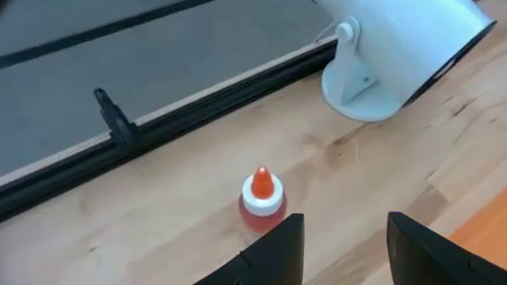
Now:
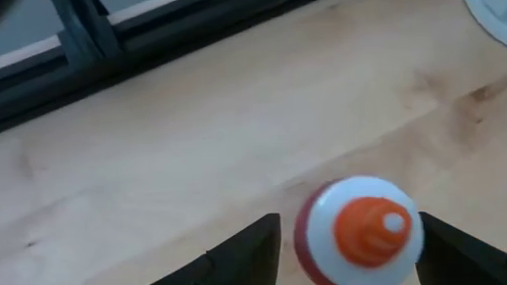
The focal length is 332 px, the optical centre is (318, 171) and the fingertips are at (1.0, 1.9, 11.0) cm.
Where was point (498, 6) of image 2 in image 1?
[338, 99]
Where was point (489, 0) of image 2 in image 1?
[334, 96]
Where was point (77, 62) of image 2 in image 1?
[121, 145]
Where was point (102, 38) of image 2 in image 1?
[134, 132]
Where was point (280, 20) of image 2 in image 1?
[229, 116]
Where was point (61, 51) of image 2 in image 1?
[112, 140]
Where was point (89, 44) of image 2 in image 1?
[128, 135]
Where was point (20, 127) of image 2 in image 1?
[81, 185]
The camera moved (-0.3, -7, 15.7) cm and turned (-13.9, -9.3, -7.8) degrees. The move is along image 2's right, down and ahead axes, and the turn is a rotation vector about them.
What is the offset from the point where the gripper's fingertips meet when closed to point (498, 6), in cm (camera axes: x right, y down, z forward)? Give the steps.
Same point in image 1: (338, 99)
Lens distortion: small
Without the rotation = (338, 99) rotated by (13.9, 9.3, 7.8) degrees = (414, 13)
Parallax in x = 414 - 498 = -84 px
Pixels from centre = 414 - 318 = 96 px
Depth = (focal length * move right - pixels from centre * move ahead) / parallax = (332 * (-0.3) - 96 * 15.7) / (-84) = (-99.6 - 1507.2) / (-84) = -1606.8 / (-84) = 19.1 cm
Right of the camera ≈ 10.5 cm
Down from the camera ≈ -9.6 cm
Offset = (right, down, depth) - fingertips = (10.5, -9.6, 19.1) - (1.0, 1.9, 11.0) = (9.5, -11.5, 8.1) cm
Between the fingers? no
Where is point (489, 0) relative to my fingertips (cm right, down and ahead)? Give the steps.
Same point in image 1: (334, 96)
Lens distortion: small
Without the rotation = (334, 96) rotated by (13.9, 9.3, 7.8) degrees = (410, 9)
Parallax in x = 410 - 489 = -79 px
Pixels from centre = 410 - 318 = 92 px
Depth = (focal length * move right - pixels from centre * move ahead) / parallax = (332 * (-0.3) - 92 * 15.7) / (-79) = (-99.6 - 1444.4) / (-79) = -1544 / (-79) = 19.5 cm
Right of the camera ≈ 10.2 cm
Down from the camera ≈ -10.2 cm
Offset = (right, down, depth) - fingertips = (10.2, -10.2, 19.5) - (1.0, 1.9, 11.0) = (9.2, -12.1, 8.5) cm
Between the fingers? no
